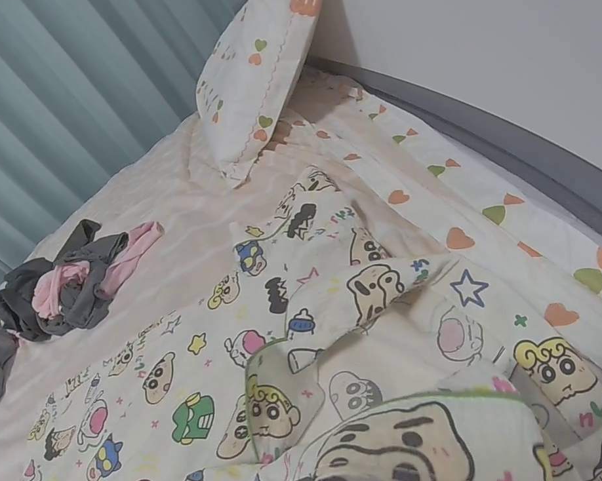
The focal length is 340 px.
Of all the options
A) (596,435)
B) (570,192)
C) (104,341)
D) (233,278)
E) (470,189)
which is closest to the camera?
(596,435)

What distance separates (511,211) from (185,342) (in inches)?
13.38

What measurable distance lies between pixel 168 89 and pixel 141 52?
199 mm

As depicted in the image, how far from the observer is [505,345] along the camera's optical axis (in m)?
0.176

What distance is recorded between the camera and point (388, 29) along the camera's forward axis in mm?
432

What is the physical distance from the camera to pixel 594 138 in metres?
0.207

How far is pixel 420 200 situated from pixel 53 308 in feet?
1.921

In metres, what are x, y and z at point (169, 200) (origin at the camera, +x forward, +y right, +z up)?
(0.624, -0.246, 0.079)

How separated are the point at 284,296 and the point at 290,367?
0.280 ft

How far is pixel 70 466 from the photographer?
0.926ft

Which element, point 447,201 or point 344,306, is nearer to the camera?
point 344,306

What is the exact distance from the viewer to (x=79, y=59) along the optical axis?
119.1cm

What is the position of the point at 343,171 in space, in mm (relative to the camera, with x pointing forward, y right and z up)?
(427, 53, 87)

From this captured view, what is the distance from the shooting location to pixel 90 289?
492 millimetres

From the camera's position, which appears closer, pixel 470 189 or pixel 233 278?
pixel 470 189

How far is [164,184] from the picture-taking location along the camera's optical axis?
2.412ft

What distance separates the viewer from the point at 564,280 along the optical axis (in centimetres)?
20.0

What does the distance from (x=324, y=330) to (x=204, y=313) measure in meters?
0.166

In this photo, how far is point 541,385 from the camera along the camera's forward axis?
150 millimetres

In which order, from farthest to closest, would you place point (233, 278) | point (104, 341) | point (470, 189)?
1. point (104, 341)
2. point (233, 278)
3. point (470, 189)

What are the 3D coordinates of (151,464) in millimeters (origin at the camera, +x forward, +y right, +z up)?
(244, -135, -193)

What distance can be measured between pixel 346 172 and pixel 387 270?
218 millimetres

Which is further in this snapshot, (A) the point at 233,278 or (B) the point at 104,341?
(B) the point at 104,341
